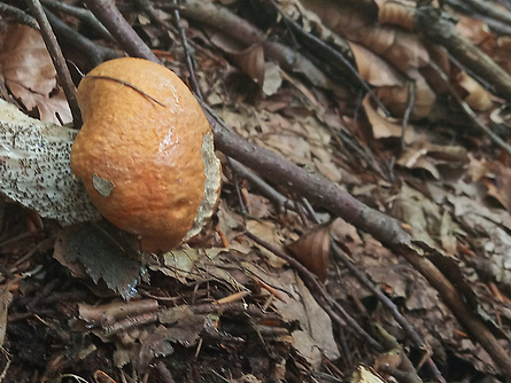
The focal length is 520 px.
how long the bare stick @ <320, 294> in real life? Approximately 3.7 inches
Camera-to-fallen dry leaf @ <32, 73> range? Approximately 10.3 inches
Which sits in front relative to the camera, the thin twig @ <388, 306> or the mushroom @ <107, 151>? The mushroom
